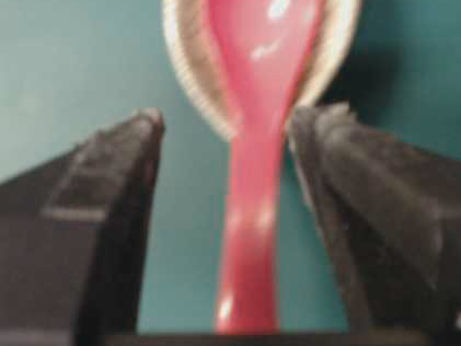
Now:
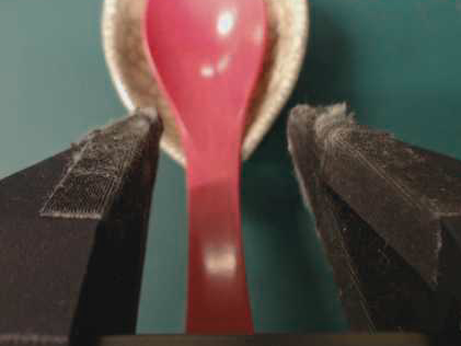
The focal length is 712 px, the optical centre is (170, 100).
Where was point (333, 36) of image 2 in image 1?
[387, 4]
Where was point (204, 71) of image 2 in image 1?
[257, 47]
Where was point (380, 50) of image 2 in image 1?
[432, 21]
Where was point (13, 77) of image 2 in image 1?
[88, 33]
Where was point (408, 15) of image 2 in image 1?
out of view
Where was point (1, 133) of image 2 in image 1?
[78, 87]
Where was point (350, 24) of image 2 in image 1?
out of view
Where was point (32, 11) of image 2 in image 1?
out of view
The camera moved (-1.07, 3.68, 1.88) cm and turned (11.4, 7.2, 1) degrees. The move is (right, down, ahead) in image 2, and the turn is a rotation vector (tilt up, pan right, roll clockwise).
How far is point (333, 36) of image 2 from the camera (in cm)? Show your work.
Same point in image 1: (387, 4)
Lens distortion: small
Corrected for the turn = (387, 4) rotated by (-11.4, -7.2, -1) degrees = (290, 144)
Shift in y = 144 - 36 = 108 px
Pixels from centre = 144 - 100 = 44 px
Depth = (focal length · move down - pixels from centre · move ahead) / shift = (712 · 3.68 - 44 · 1.88) / 108 = (2620.16 - 82.72) / 108 = 2537.44 / 108 = 23.5 cm
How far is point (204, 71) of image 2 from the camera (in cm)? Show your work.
Same point in image 1: (257, 47)
Lens distortion: small
Corrected for the turn = (257, 47) rotated by (-11.4, -7.2, -1) degrees = (167, 189)
Shift in y = 189 - 71 = 118 px
Pixels from centre = 189 - 100 = 89 px
Depth = (focal length · move down - pixels from centre · move ahead) / shift = (712 · 3.68 - 89 · 1.88) / 118 = (2620.16 - 167.32) / 118 = 2452.84 / 118 = 20.8 cm
